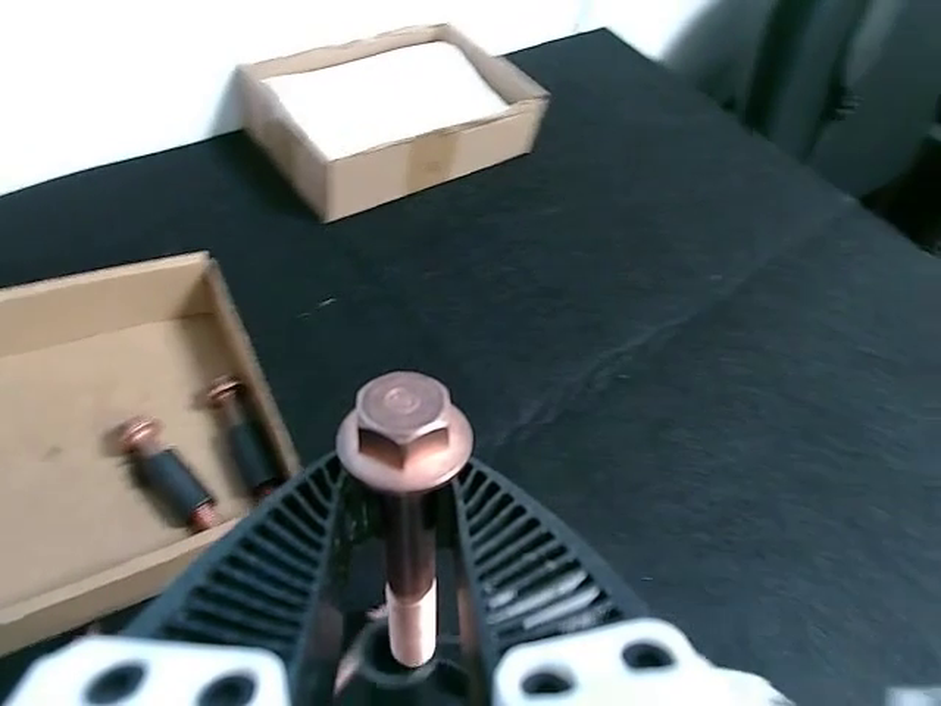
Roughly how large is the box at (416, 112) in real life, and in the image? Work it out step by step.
Physical size ≈ 19.9 cm
Endpoints: (261, 149), (538, 85)
Apparent size = √((538 − 261)² + (149 − 85)²) = 284 px
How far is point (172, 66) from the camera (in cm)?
39.6
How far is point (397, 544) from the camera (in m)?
0.121
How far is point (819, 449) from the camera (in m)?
0.405
